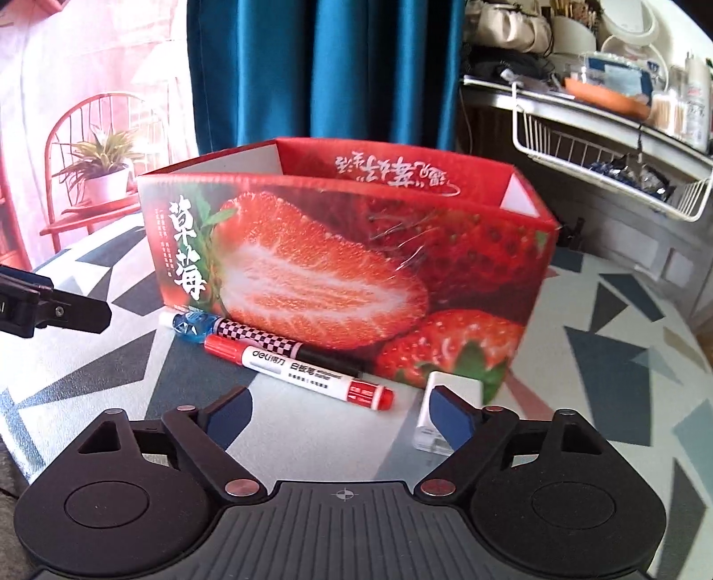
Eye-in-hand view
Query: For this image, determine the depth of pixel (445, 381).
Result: 19.3 cm, roughly.
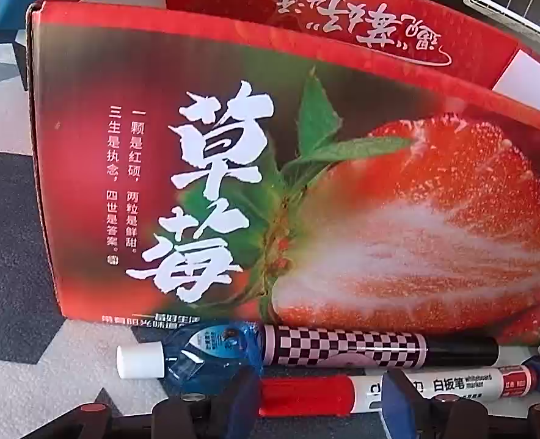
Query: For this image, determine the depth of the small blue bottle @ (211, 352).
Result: 16.4 cm, roughly.
